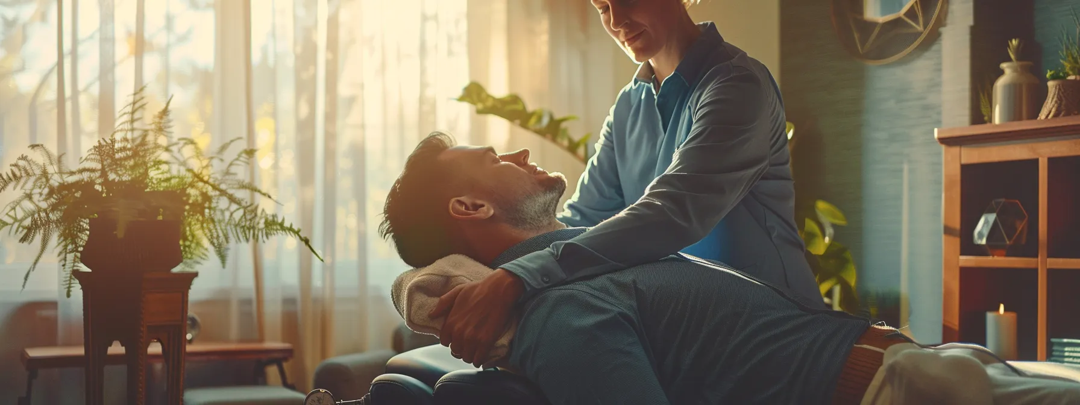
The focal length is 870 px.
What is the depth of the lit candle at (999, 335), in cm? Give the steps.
Opposite edges: (1001, 303), (1001, 358)
Physical size ≈ 15.5 cm
Size in pixels = 358 - 303 = 55 px
Distance = focal length × physical size / size in pixels = 870 × 15.5 / 55 = 245.2 cm
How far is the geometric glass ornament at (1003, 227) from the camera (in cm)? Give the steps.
Opposite edges: (1000, 198), (1000, 256)
Physical size ≈ 16.3 cm
Size in pixels = 256 - 198 = 58 px
Distance = focal length × physical size / size in pixels = 870 × 16.3 / 58 = 244.5 cm
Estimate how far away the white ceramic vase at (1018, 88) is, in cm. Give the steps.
Opposite edges: (1015, 60), (1015, 121)
Physical size ≈ 16.8 cm
Size in pixels = 121 - 60 = 61 px
Distance = focal length × physical size / size in pixels = 870 × 16.8 / 61 = 239.6 cm
